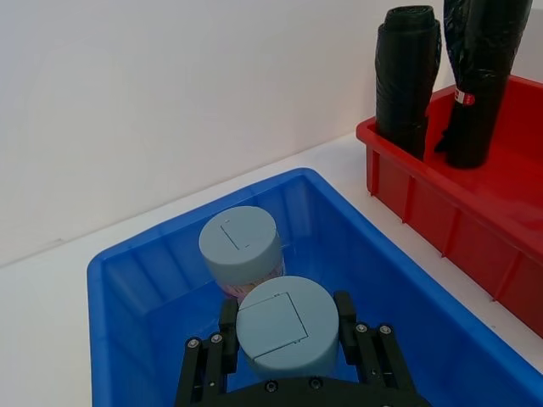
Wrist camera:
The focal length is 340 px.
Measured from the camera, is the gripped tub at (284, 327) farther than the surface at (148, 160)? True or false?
false

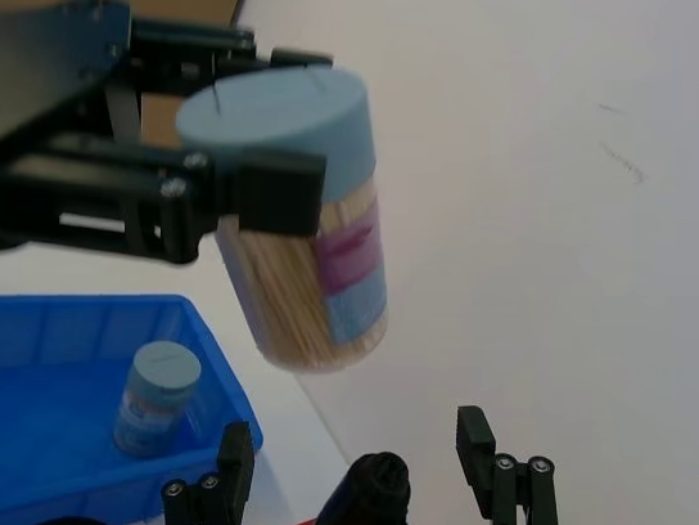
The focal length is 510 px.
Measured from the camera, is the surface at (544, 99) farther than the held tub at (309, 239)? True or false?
true

